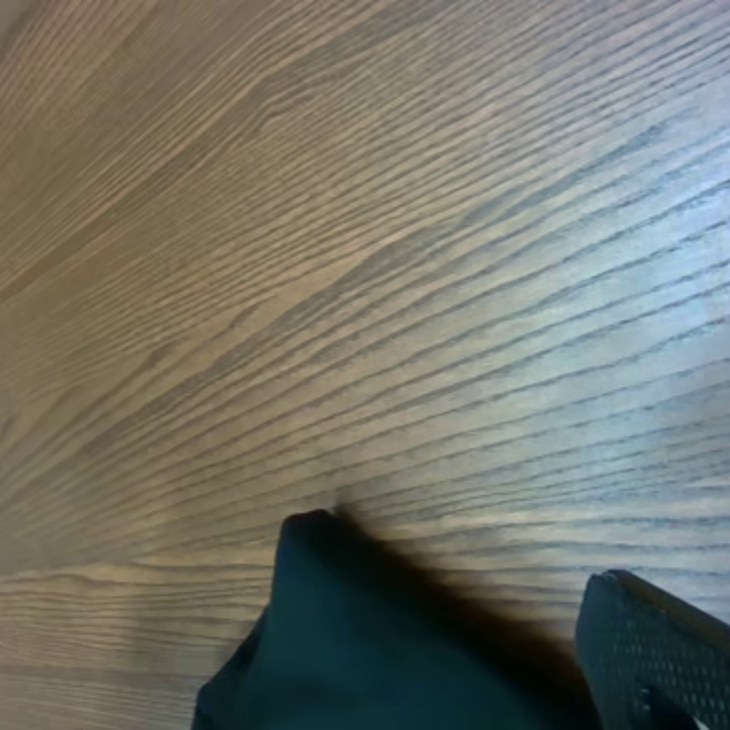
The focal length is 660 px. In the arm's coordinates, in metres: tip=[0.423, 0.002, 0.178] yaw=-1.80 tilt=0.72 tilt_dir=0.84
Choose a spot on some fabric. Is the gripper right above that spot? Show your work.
Fabric: at (355, 660)
Where the gripper would land: (585, 417)
Gap right in the picture ~ -0.078 m
Gap up in the picture ~ -0.110 m
Picture right, in the arm's axes = (cos(yaw), sin(yaw)) = (cos(-1.80), sin(-1.80)) = (-0.227, -0.974)
Picture up, in the arm's axes = (-sin(yaw), cos(yaw)) = (0.974, -0.227)
Move = gap right * picture right + gap up * picture up = -0.078 * (-0.227, -0.974) + (-0.110) * (0.974, -0.227) = (-0.089, 0.101) m
Target = tip + move = (0.423, 0.002) + (-0.089, 0.101) = (0.334, 0.103) m
Distance to move = sqrt((-0.089)**2 + 0.101**2) = 0.135 m
Lined up (within 0.02 m)? 0.135 >= 0.02, so no
